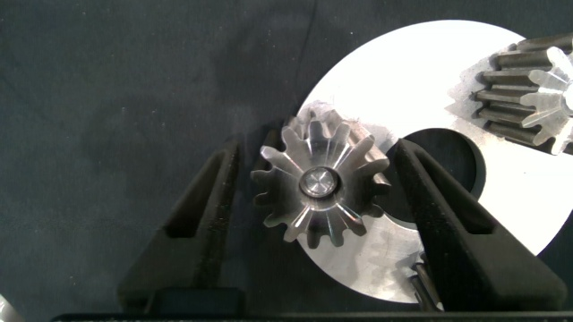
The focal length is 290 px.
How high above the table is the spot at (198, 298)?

Around 8.5 cm.

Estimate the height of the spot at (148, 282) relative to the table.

Around 8.1 cm.

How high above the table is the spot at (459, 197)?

Around 4.7 cm.

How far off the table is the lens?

Around 13.6 cm.

